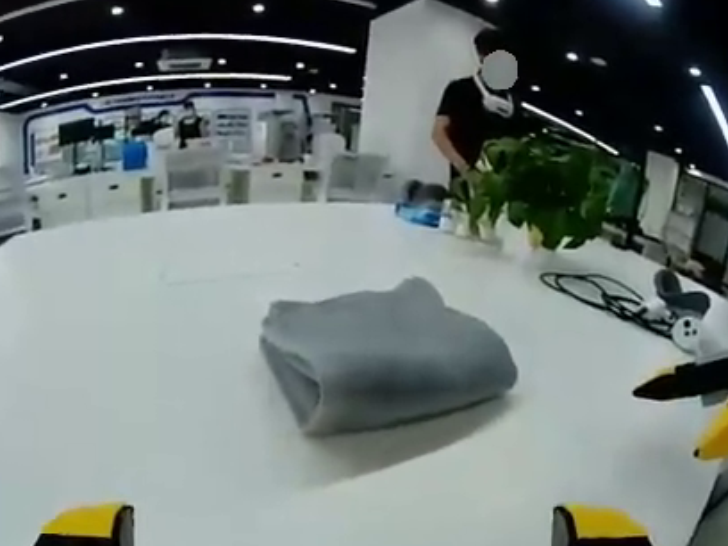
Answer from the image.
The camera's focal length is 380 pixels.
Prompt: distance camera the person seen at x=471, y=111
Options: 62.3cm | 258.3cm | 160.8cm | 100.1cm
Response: 160.8cm

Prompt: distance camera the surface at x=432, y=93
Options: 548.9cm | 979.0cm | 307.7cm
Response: 307.7cm

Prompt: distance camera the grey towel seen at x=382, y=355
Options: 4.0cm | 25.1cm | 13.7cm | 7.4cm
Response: 25.1cm

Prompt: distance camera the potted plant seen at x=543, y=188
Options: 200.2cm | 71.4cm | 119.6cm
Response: 71.4cm

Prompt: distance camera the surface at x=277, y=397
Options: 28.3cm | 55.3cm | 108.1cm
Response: 28.3cm

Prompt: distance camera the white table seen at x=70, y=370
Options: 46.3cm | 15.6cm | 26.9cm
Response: 26.9cm

